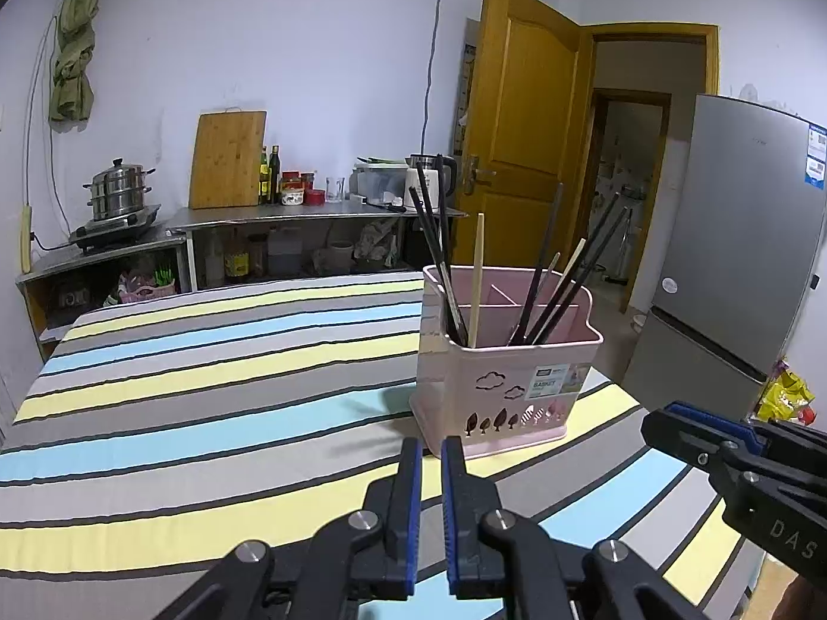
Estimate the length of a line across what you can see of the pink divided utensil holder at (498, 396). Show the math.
Physical size ≈ 17.2 cm
Edges: (497, 451), (517, 268)
Apparent size = √((517 - 497)² + (451 - 268)²) = 184 px
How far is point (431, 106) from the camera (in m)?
1.56
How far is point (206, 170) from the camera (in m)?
1.19
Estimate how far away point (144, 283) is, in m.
0.96
